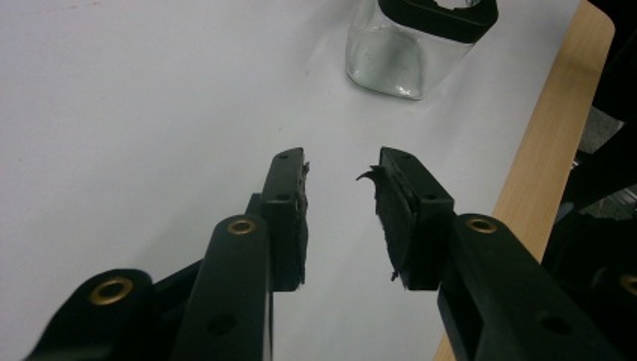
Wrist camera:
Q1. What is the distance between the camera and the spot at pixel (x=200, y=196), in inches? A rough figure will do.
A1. 8 inches

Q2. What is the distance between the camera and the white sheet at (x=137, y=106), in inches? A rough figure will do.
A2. 8 inches

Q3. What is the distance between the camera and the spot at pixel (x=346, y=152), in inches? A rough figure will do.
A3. 9 inches

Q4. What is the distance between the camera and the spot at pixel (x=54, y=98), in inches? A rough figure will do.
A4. 8 inches

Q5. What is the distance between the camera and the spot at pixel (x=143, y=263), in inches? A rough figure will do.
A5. 7 inches

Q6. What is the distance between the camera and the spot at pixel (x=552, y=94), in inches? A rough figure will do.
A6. 13 inches

